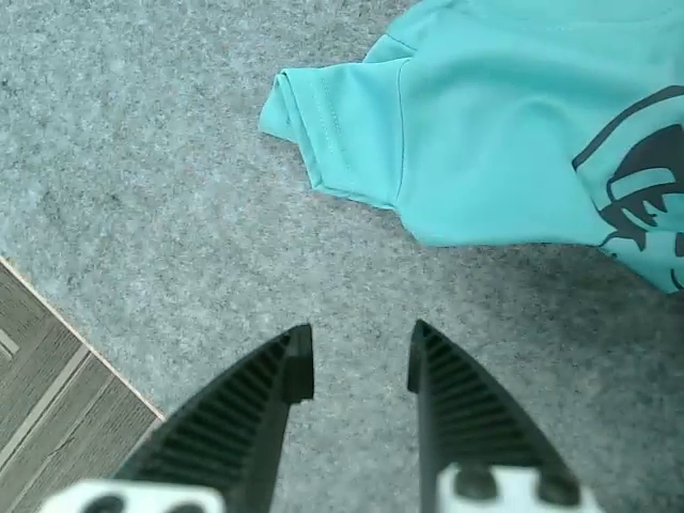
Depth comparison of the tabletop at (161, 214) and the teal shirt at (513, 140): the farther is the tabletop.
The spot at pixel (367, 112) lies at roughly 0.248m from the camera.
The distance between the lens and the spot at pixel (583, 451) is 0.237m.
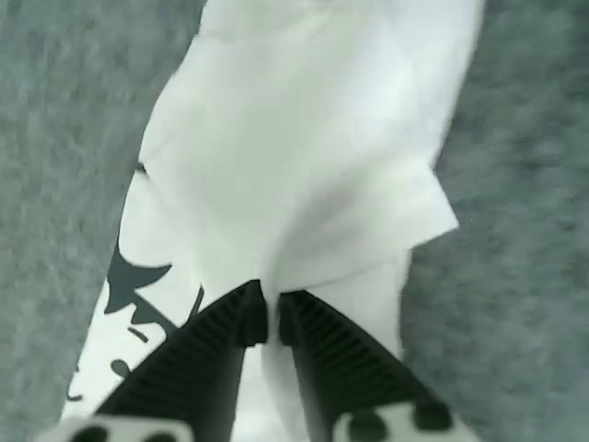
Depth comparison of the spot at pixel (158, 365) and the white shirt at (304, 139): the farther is the white shirt at (304, 139).
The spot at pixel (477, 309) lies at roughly 0.159m from the camera.
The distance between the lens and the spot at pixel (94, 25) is 0.188m.
